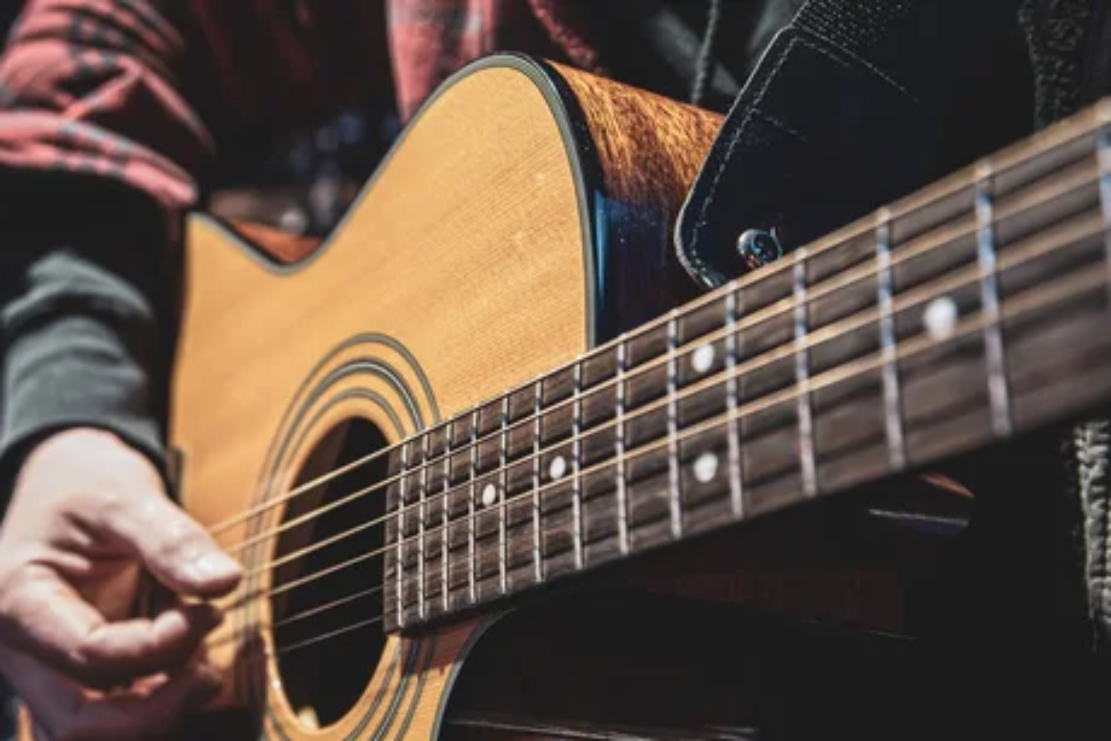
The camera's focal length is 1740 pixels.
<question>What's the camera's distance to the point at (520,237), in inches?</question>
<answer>Around 19in</answer>
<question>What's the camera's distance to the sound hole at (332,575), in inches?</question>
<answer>Around 22in</answer>
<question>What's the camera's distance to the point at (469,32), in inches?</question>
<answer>Around 24in</answer>
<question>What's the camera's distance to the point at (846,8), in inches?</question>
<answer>Around 18in</answer>
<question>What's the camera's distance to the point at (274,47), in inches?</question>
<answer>Around 30in</answer>
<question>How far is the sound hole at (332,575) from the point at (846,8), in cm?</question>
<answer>Around 23cm</answer>
